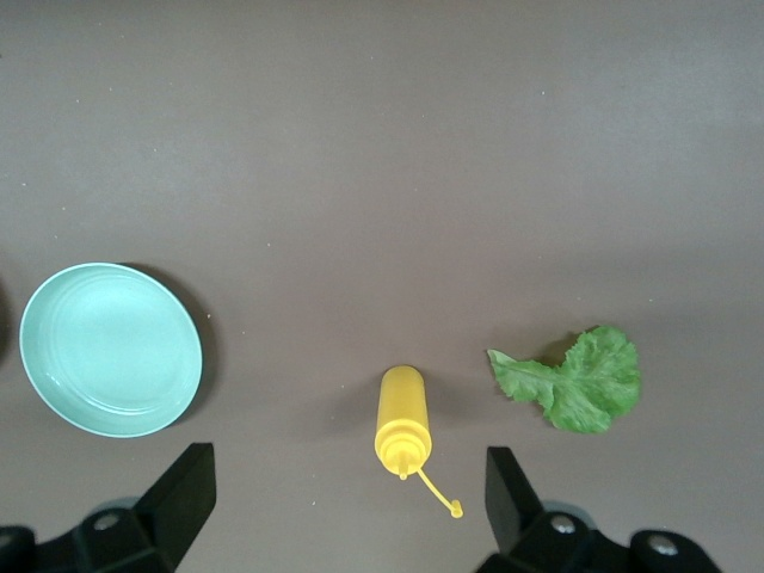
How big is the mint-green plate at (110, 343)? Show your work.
Actual span ≈ 19.8 cm
Opposite edges: (24, 315), (197, 384)
Span in pixels = √((197 − 24)² + (384 − 315)²) = 186 px
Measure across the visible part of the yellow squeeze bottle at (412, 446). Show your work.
Actual span ≈ 4.5 cm
Opposite edges: (378, 456), (431, 441)
Span in pixels = √((431 − 378)² + (456 − 441)²) = 55 px
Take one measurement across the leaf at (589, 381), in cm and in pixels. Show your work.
Actual span ≈ 13.7 cm
Opposite edges: (513, 398), (637, 371)
Span in pixels = √((637 − 513)² + (398 − 371)²) = 127 px
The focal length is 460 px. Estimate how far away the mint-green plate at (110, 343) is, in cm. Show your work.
Distance from the camera = focal length × actual span / span in pixels = 460 × 19.8 / 186 = 49.0 cm
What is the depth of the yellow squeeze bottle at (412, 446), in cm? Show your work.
Distance from the camera = focal length × actual span / span in pixels = 460 × 4.5 / 55 = 37.6 cm
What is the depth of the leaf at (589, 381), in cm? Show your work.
Distance from the camera = focal length × actual span / span in pixels = 460 × 13.7 / 127 = 49.6 cm
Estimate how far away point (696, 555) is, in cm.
9.3
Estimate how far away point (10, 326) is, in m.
0.520
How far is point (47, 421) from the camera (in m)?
0.544
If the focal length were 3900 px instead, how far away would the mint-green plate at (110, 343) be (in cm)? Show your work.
Distance from the camera = focal length × actual span / span in pixels = 3900 × 19.8 / 186 = 415.2 cm
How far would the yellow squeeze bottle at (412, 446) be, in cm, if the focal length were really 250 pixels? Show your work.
Distance from the camera = focal length × actual span / span in pixels = 250 × 4.5 / 55 = 20.5 cm
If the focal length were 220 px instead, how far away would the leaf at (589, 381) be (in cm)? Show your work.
Distance from the camera = focal length × actual span / span in pixels = 220 × 13.7 / 127 = 23.7 cm
